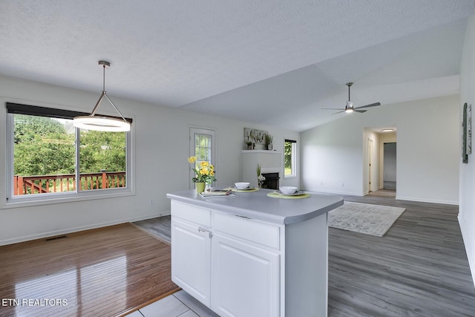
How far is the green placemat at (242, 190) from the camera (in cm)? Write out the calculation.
Endpoints: (226, 189), (258, 190)
Real size ≈ 31.7 cm
Size in pixels = sqrt((258 - 226)^2 + (190 - 189)^2) = 32 px
Focal length ≈ 230 px
Depth = focal length * real size / size in pixels = 230 * 31.7 / 32 = 227.8 cm
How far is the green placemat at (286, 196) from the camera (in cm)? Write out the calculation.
Endpoints: (267, 194), (310, 196)
Real size ≈ 34.9 cm
Size in pixels = sqrt((310 - 267)^2 + (196 - 194)^2) = 43 px
Depth = focal length * real size / size in pixels = 230 * 34.9 / 43 = 186.7 cm
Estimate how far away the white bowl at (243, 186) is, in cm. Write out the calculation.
Endpoints: (234, 185), (249, 185)
Real size ≈ 15.1 cm
Size in pixels = 249 - 234 = 15 px
Depth = focal length * real size / size in pixels = 230 * 15.1 / 15 = 231.5 cm
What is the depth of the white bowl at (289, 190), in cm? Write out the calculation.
Endpoints: (279, 190), (298, 190)
Real size ≈ 16.0 cm
Size in pixels = 298 - 279 = 19 px
Depth = focal length * real size / size in pixels = 230 * 16.0 / 19 = 193.7 cm
